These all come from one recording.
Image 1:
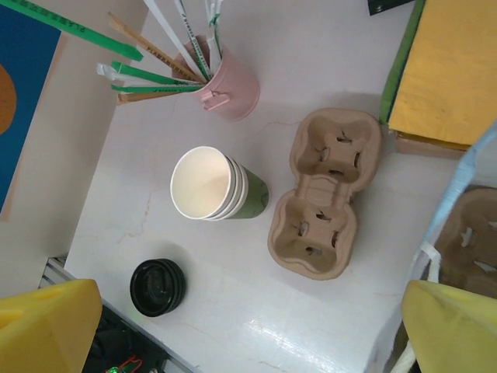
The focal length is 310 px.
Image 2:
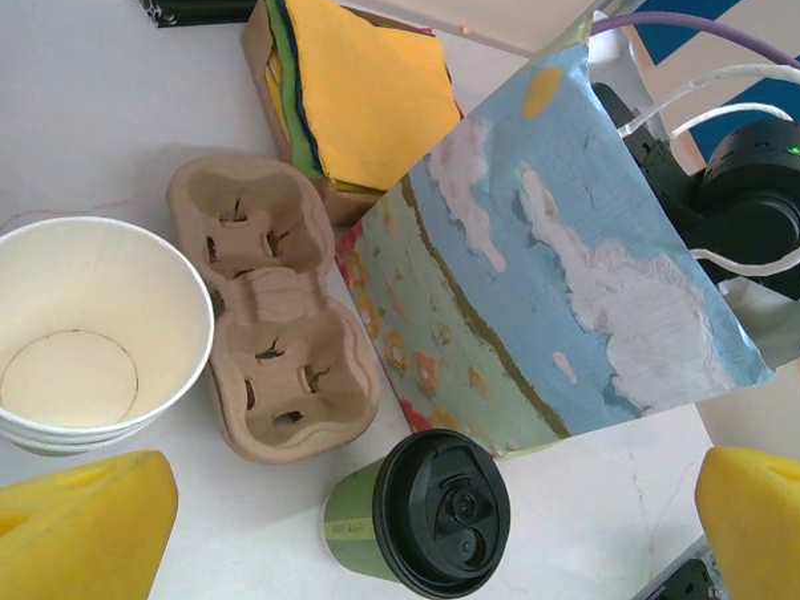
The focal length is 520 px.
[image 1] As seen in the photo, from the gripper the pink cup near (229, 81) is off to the left.
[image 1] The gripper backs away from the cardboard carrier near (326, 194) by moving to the left.
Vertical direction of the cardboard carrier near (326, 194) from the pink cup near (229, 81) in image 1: down
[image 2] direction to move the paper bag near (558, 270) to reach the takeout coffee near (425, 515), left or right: left
